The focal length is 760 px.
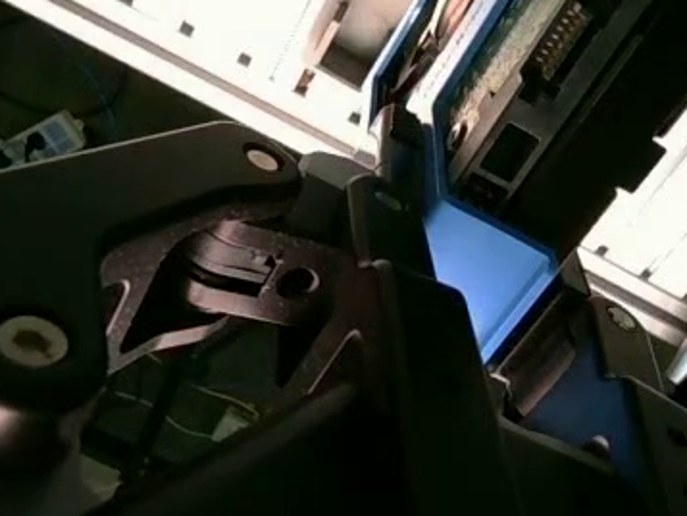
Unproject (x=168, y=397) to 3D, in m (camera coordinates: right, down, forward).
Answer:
(-0.367, 0.294, 1.648)

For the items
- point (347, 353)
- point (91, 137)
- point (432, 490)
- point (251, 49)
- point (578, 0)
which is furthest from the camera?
point (91, 137)

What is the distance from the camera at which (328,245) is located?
112mm

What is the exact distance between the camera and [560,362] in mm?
124

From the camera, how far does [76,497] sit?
71mm

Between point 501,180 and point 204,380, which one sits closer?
point 501,180

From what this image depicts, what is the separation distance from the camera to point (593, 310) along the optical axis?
125 mm

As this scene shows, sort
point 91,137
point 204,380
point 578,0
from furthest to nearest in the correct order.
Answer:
point 204,380 > point 91,137 > point 578,0

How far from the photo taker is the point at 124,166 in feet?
0.316

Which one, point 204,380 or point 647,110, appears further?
point 204,380

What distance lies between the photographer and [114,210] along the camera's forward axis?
0.089 meters

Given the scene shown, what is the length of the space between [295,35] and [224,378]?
1270mm

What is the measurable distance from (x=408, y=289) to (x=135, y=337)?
3.6cm

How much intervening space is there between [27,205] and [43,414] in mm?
27

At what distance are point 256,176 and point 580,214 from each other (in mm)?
58

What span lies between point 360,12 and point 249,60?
0.081 meters

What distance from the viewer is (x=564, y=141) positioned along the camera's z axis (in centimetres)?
12.3

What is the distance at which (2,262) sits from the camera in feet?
0.251

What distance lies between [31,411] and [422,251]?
59 millimetres

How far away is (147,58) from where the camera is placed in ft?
1.617

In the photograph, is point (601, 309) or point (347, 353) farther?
point (601, 309)

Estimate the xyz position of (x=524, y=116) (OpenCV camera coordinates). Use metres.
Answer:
(0.030, -0.024, 0.125)

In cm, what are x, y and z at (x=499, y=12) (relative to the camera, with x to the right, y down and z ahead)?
(3.1, -4.9, 15.0)
